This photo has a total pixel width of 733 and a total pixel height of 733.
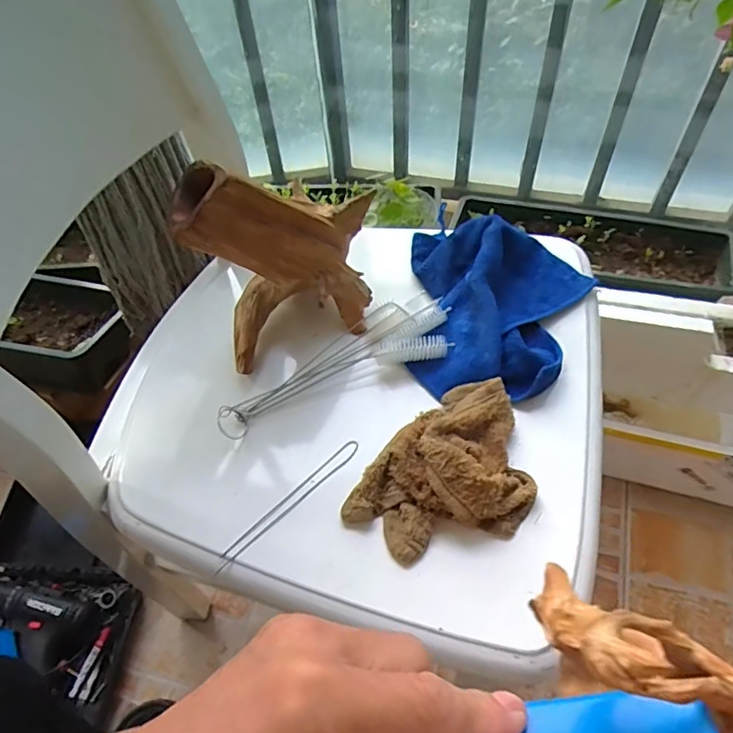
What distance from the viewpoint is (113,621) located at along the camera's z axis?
0.723 metres

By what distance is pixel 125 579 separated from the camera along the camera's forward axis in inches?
29.00

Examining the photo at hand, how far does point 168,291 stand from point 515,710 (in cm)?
56.8

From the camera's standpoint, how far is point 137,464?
47.4 centimetres

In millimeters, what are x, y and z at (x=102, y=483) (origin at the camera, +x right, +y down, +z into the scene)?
(-213, 94, 434)

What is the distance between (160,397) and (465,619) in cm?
34.7

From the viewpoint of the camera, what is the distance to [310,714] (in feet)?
0.530

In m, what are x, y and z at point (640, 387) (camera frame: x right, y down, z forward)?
(0.449, 0.034, 0.882)

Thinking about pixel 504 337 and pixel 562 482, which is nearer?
pixel 562 482

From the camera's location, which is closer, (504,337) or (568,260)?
(504,337)

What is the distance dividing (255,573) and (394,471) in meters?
0.123

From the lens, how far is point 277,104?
103.1 cm

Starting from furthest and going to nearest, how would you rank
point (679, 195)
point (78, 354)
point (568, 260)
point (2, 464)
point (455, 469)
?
point (679, 195)
point (2, 464)
point (78, 354)
point (568, 260)
point (455, 469)

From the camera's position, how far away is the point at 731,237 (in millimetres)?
860

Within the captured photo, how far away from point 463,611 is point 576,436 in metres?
0.163

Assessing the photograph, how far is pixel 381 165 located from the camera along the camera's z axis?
3.705ft

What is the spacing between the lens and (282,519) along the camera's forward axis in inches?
15.82

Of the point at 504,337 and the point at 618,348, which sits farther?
the point at 618,348

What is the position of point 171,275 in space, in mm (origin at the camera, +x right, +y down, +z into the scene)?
(-228, -107, 629)

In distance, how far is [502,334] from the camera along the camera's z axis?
46.0cm

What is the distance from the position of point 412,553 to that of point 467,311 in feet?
0.728

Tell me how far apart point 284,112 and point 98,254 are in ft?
1.917

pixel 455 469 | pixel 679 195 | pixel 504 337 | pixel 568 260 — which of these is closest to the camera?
pixel 455 469
